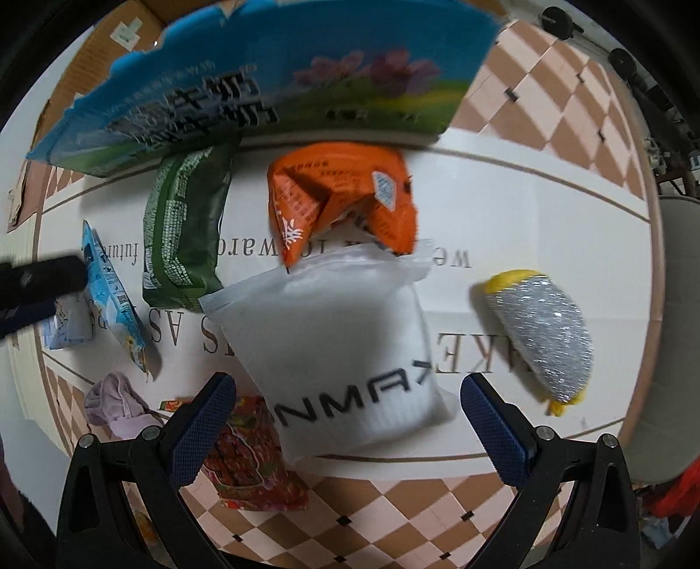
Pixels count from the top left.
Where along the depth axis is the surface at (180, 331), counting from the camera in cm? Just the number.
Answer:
16.0
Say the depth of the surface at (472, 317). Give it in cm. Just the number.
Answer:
14.7
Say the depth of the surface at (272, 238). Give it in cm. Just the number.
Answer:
15.1
